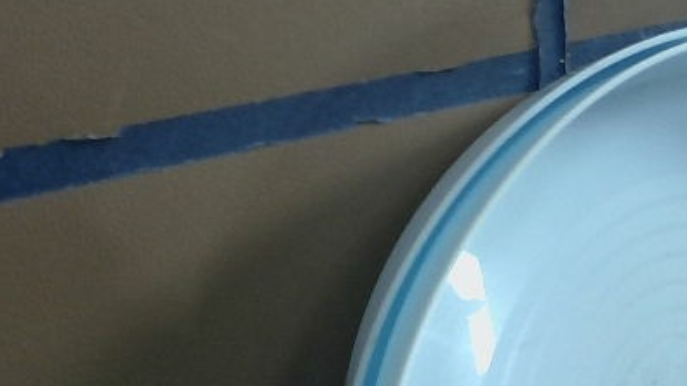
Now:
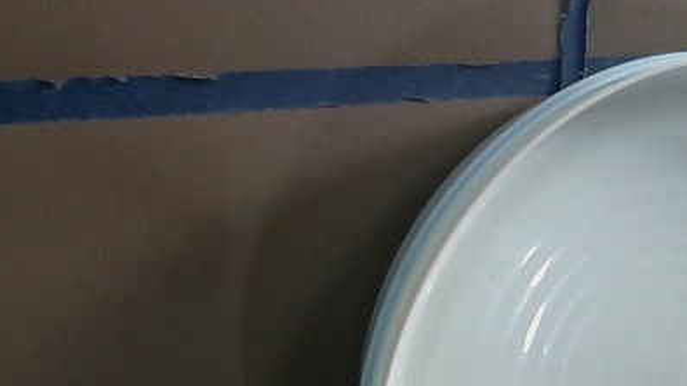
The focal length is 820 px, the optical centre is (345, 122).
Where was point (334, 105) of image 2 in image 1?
[271, 143]
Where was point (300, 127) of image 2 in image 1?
[231, 177]
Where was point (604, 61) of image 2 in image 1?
[588, 45]
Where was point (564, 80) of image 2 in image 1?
[543, 73]
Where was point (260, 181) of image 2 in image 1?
[191, 247]
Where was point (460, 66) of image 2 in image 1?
[418, 75]
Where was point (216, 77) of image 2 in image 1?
[119, 133]
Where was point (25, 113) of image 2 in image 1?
out of view
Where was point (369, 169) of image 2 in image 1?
[323, 212]
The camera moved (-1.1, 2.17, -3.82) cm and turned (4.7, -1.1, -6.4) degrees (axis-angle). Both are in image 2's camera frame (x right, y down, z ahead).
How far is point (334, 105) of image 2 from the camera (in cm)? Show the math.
Same point in image 1: (271, 143)
Lens distortion: small
Without the rotation = (271, 143) rotated by (-4.7, 1.1, 6.4) degrees = (281, 203)
Parallax in y = 203 - 105 = 98 px
Pixels from centre = 203 - 122 = 81 px
Depth = (focal length · move down - pixels from centre · move ahead) / parallax = (820 · 2.17 - 81 · (-3.82)) / 98 = (1779.4 - (-309.42)) / 98 = 2088.82 / 98 = 21.3 cm
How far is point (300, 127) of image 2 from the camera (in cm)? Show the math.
Same point in image 1: (231, 177)
Lens distortion: small
Without the rotation = (231, 177) rotated by (-4.7, 1.1, 6.4) degrees = (237, 232)
Parallax in y = 232 - 127 = 105 px
Pixels from centre = 232 - 122 = 110 px
Depth = (focal length · move down - pixels from centre · move ahead) / parallax = (820 · 2.17 - 110 · (-3.82)) / 105 = (1779.4 - (-420.2)) / 105 = 2199.6 / 105 = 20.9 cm
